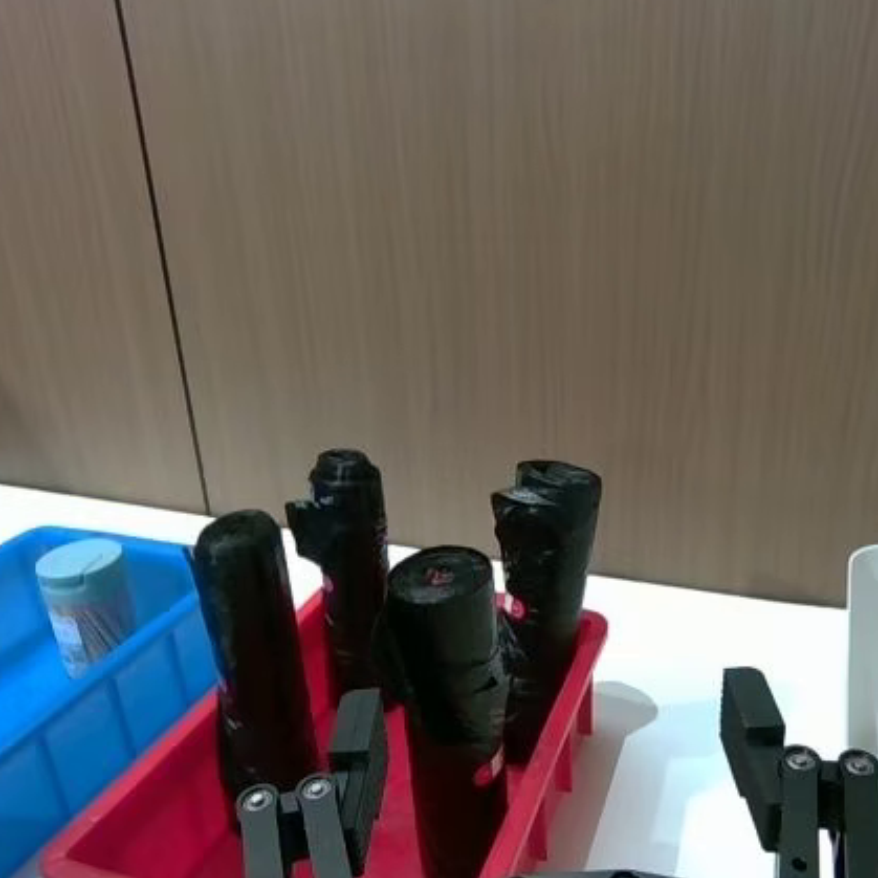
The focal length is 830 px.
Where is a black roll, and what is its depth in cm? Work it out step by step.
Location: (267, 736)
Endpoints: (217, 660), (298, 649)
Span in pixels = √((298 − 217)² + (660 − 649)²) = 82 px
True span ≈ 3.6 cm
Distance from the camera = focal length × true span ÷ span in pixels = 830 × 3.6 ÷ 82 = 36.4 cm
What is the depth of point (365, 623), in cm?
47.1
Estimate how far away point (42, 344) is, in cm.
74.1
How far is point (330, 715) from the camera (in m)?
0.49
